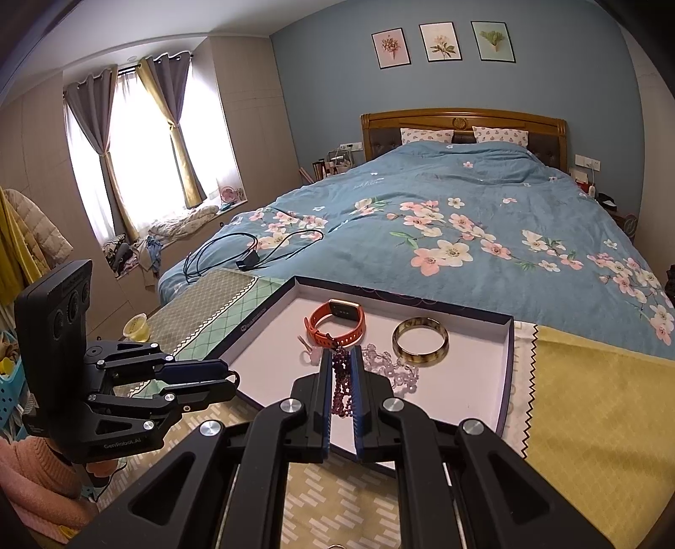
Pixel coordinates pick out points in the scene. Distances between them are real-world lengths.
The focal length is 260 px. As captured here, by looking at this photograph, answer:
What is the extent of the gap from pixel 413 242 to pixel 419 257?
6.1 cm

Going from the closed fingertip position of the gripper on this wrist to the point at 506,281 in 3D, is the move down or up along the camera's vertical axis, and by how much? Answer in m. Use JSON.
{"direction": "up", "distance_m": 0.058}

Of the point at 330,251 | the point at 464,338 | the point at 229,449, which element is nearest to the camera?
the point at 229,449

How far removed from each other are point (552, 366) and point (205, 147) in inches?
113.93

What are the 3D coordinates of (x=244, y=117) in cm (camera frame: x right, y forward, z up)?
(-92.8, 200.8, 172.9)

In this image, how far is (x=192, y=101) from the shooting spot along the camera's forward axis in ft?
5.739

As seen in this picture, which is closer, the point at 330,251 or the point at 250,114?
the point at 330,251

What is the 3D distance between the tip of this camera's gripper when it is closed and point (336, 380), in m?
0.011

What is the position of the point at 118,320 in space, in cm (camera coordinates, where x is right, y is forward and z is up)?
(-174.5, 149.5, -22.0)

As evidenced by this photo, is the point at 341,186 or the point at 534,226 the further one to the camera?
the point at 341,186

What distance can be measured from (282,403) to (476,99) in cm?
233.4

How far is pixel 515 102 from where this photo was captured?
1.230 metres

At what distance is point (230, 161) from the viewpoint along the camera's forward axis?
7.013ft

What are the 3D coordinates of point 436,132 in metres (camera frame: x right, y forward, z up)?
(0.752, 1.615, 1.230)

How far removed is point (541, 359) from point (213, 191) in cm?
289.2

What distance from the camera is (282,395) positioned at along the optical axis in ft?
0.812

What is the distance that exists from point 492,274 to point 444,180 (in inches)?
28.68

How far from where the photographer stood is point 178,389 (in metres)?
0.143

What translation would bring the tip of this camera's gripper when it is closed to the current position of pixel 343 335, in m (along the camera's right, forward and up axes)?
(0.003, 0.148, -0.010)

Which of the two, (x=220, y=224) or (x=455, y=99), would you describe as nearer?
(x=455, y=99)

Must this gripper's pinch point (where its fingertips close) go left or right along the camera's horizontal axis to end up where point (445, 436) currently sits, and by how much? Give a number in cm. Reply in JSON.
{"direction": "right", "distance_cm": 3.3}

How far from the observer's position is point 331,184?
132.4cm

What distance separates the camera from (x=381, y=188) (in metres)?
0.951

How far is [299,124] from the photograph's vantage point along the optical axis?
2426mm

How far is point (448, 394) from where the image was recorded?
0.212 m

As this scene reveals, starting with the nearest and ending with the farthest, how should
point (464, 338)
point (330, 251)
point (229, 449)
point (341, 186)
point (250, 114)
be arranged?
1. point (229, 449)
2. point (464, 338)
3. point (330, 251)
4. point (341, 186)
5. point (250, 114)

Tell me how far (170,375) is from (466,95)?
236.6 cm
